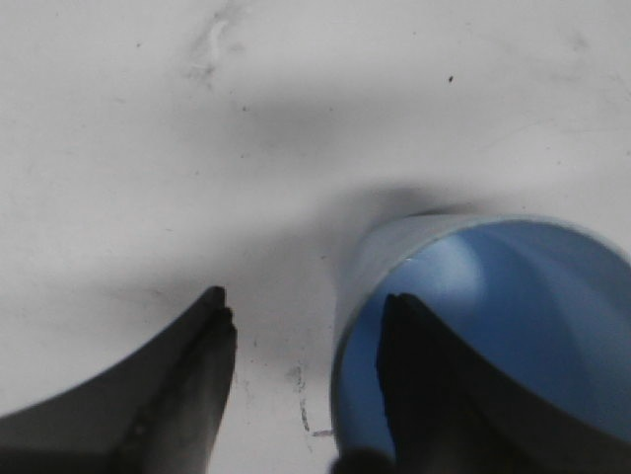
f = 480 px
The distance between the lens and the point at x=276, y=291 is 18.0 cm.
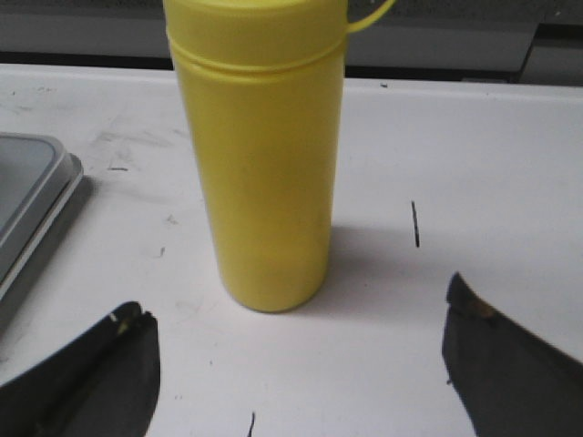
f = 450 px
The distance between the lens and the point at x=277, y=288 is 22.8 cm.
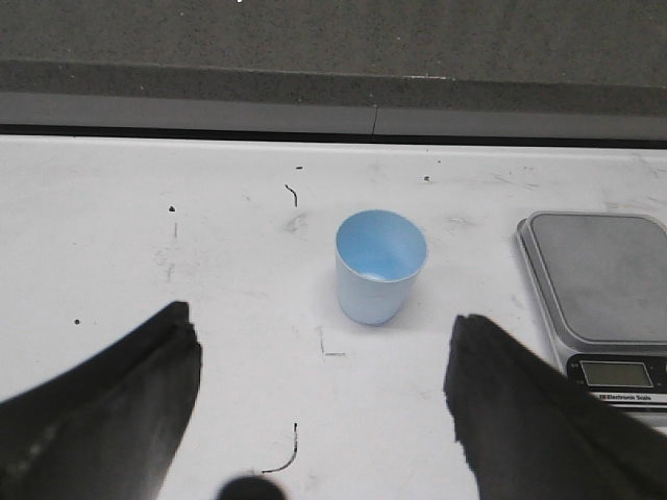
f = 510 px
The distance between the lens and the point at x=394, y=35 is 60.3 cm.
